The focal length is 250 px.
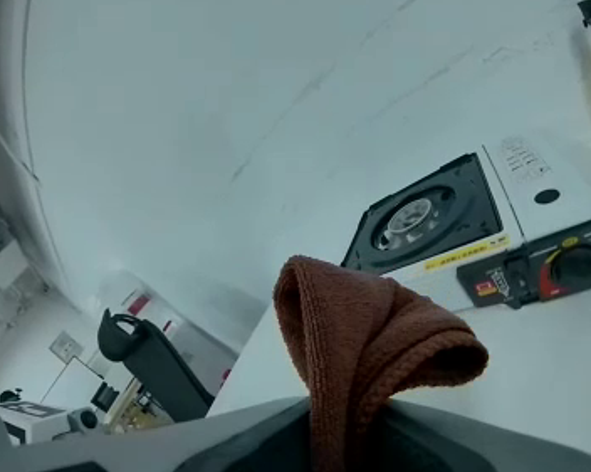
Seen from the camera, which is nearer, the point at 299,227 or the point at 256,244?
the point at 299,227

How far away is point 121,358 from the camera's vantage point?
0.94 m

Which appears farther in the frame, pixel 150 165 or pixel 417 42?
pixel 150 165

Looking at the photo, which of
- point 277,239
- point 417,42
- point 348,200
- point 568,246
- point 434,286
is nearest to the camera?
point 568,246

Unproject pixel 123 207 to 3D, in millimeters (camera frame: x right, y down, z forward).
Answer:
(-685, -127, 953)

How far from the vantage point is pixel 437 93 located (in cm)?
33.4

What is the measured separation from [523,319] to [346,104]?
0.41 metres

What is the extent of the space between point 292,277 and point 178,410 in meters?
1.20

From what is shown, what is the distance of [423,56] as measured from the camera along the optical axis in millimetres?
313

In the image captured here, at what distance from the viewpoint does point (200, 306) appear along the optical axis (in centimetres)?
120.6

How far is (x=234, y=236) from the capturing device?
2.471ft

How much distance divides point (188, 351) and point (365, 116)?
1458 mm

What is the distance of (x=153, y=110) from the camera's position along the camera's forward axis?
59.9 centimetres

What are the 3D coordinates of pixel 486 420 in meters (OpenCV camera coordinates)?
(0.146, 0.144, 0.130)

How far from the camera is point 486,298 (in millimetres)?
182

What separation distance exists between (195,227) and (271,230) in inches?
11.53

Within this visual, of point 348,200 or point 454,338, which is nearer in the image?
point 454,338

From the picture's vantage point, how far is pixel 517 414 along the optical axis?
0.376 ft

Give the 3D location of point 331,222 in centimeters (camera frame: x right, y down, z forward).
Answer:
(8.1, -3.1, 57.2)

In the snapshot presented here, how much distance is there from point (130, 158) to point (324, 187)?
643 millimetres

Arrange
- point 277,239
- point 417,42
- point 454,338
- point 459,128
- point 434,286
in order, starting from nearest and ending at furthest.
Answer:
point 454,338 < point 434,286 < point 417,42 < point 459,128 < point 277,239

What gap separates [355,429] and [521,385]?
0.569 feet

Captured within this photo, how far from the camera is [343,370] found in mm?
78
